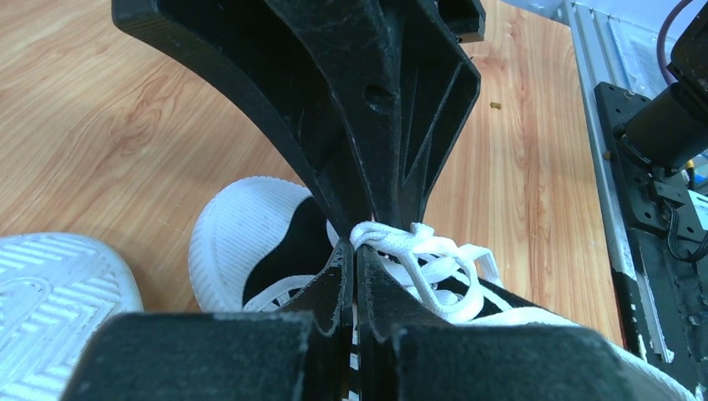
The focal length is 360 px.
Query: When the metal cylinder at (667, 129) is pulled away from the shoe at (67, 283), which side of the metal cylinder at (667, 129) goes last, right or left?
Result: Left
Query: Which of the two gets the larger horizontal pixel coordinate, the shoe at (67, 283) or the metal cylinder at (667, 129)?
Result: The metal cylinder
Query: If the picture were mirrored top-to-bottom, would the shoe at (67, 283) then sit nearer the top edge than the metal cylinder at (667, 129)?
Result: Yes
